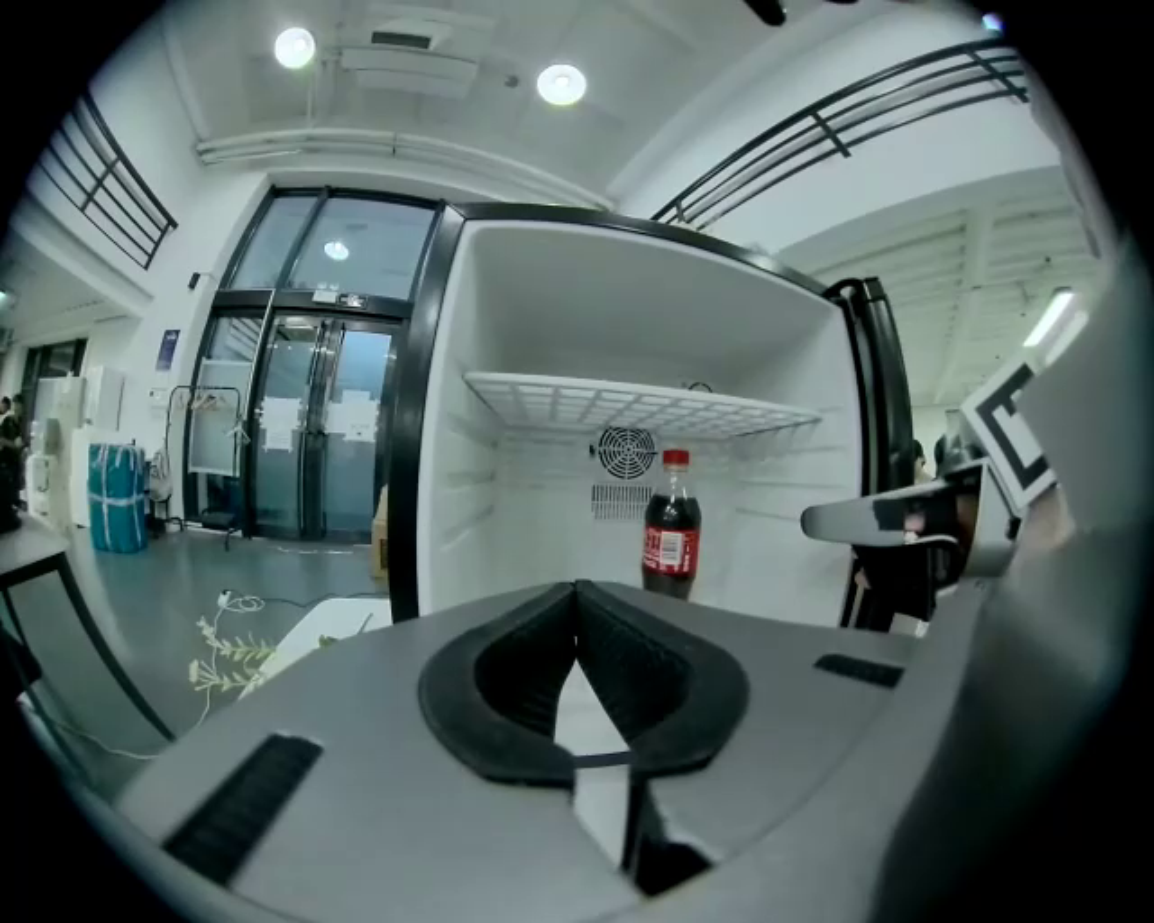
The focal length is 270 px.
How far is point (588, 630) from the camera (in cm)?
9.4
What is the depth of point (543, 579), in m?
0.356
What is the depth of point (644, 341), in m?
0.320
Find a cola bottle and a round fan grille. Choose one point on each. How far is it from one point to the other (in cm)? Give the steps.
Cola bottle: pixel (671, 514), depth ≈ 27.0 cm
Round fan grille: pixel (626, 453), depth ≈ 37.1 cm
Gap across the image ≈ 7.1 cm
Depth gap = 37.1 - 27.0 = 10.1 cm
Straight-line distance = sqrt(gap across the image^2 + depth gap^2) = sqrt(7.1^2 + 10.1^2) = 12.3 cm
